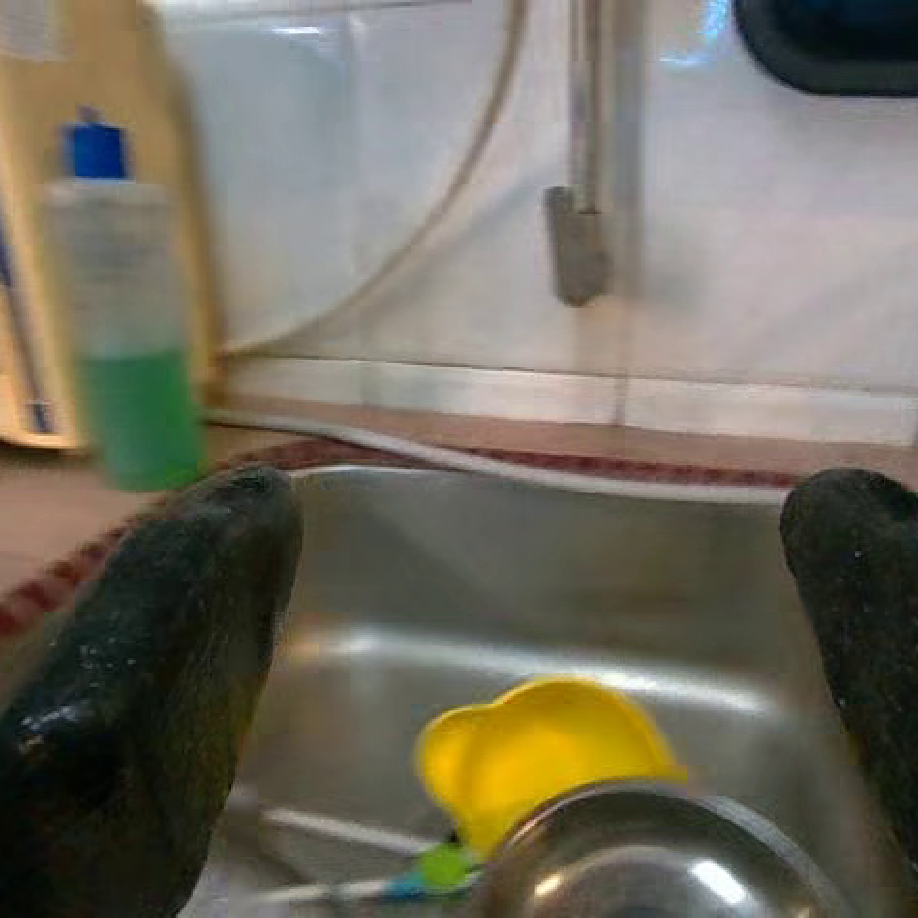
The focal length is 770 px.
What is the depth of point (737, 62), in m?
0.45
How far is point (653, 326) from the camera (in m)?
0.51
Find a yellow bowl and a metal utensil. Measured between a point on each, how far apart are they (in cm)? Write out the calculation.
Yellow bowl: at (551, 737), depth ~ 40.5 cm
Metal utensil: at (618, 850), depth ~ 33.2 cm
Gap across the image ~ 3.1 cm
Depth gap = 40.5 - 33.2 = 7.3 cm
Straight-line distance = sqrt(gap across the image**2 + depth gap**2) = sqrt(3.1**2 + 7.3**2) = 7.9 cm
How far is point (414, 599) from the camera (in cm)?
52.3
